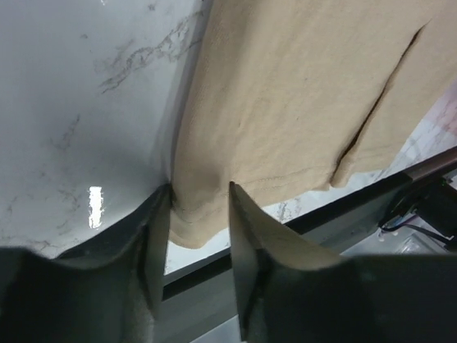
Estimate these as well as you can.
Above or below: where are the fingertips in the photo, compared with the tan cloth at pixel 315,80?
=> The fingertips appear below the tan cloth at pixel 315,80 in the photo.
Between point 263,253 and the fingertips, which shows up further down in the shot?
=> Point 263,253 is further down in the shot.
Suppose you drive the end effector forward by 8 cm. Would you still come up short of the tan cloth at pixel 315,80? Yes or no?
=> No.
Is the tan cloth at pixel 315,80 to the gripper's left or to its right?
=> I'm going with right.
